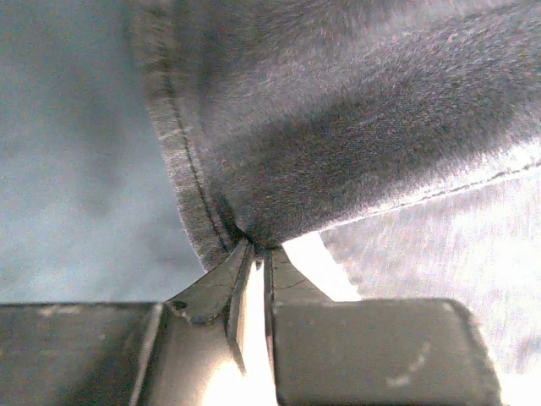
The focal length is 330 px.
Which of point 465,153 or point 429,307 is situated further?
point 465,153

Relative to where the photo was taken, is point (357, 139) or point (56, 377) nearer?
point (56, 377)

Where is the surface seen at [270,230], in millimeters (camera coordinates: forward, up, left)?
(144, -10, 1)

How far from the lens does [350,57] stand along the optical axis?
0.136m

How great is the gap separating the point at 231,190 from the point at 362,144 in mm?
62

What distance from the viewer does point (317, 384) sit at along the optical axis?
0.029 m

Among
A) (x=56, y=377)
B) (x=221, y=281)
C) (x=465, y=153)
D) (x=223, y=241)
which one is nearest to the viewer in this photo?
(x=56, y=377)

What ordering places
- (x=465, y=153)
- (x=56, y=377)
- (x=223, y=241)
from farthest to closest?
(x=223, y=241), (x=465, y=153), (x=56, y=377)

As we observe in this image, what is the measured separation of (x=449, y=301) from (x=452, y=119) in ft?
0.338

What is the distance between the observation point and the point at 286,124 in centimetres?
14.5

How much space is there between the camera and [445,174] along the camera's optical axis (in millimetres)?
120

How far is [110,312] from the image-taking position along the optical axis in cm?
3.3

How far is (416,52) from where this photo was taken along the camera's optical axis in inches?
4.92

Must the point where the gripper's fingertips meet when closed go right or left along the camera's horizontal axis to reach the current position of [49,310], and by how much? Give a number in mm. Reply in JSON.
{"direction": "left", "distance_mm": 17}

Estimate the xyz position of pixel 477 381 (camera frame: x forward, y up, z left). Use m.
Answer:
(0.029, -0.016, -0.018)

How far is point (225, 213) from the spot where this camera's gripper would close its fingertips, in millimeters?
22

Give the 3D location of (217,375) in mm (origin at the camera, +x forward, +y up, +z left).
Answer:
(61, -31, 10)

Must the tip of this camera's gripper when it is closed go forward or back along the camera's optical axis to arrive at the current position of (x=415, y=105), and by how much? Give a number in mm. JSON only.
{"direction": "back", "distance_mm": 27}

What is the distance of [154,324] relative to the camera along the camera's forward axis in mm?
34

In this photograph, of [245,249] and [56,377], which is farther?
[245,249]

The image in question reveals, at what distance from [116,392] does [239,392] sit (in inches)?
2.35

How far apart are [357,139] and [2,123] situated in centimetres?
14.5

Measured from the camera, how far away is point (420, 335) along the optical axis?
0.032 metres

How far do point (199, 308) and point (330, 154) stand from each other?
8.8 centimetres

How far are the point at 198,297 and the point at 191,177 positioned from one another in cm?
8.6

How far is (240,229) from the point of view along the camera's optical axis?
0.152 meters

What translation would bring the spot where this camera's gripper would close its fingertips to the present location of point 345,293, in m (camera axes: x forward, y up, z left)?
(0.060, -0.038, -0.052)
